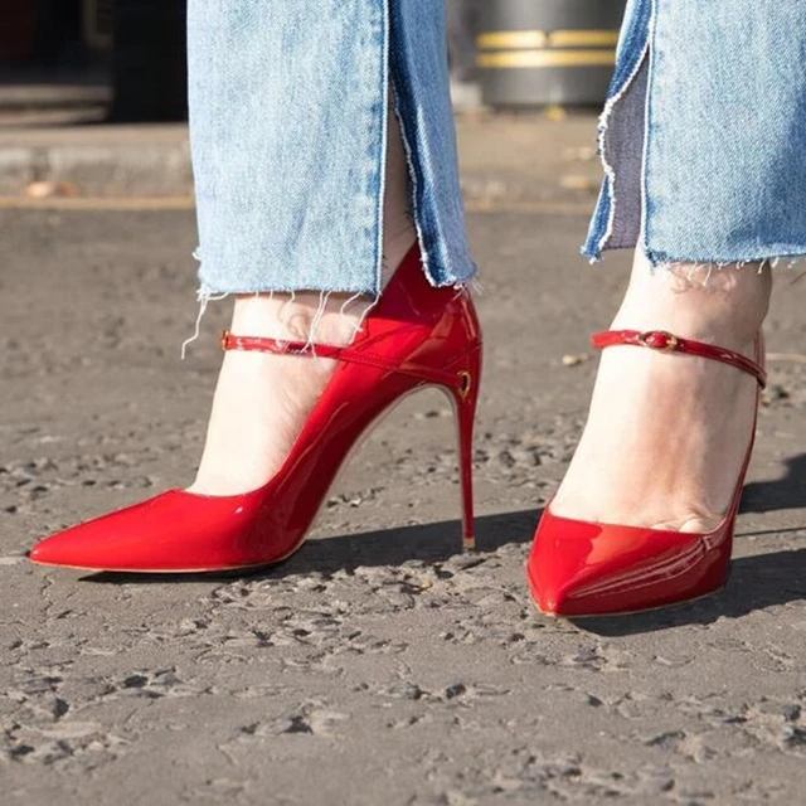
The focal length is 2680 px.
Query: What is the Euclidean distance between the red high heel shoe at 316,455 and the red ankle strap at 349,358? [metres] Return JSON.
Result: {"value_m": 0.05}
Query: depth from camera for the red high heel shoe at 316,455
[metres] Return JSON.
Result: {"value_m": 1.36}
Query: What's the distance between the surface at 227,407 and the surface at 402,489? [metres] Return JSON.
Result: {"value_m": 0.20}
Query: If you measured straight from the surface at 202,39 to the surface at 744,37 with a ruler, what would you get? [metres] Return JSON.
Result: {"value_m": 0.28}
Query: Work out how far the red ankle strap at 349,358 is from the camera's viewpoint. [metres] Return JSON.
Result: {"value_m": 1.36}
Query: How far does the camera sit from the surface at 227,407? [metres] Return JSON.
Result: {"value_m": 1.37}
